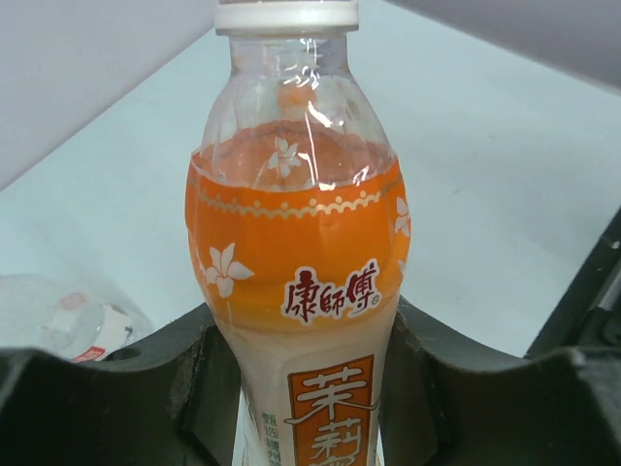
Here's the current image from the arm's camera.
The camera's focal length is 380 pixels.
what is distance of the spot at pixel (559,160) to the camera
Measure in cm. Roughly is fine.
49 cm
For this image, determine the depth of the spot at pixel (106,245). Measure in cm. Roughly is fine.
51 cm
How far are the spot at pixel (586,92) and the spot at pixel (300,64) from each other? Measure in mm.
612 mm
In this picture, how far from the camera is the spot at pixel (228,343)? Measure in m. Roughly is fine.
0.10 m
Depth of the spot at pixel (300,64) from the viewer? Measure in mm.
85 mm
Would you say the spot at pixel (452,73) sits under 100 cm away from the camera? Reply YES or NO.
YES
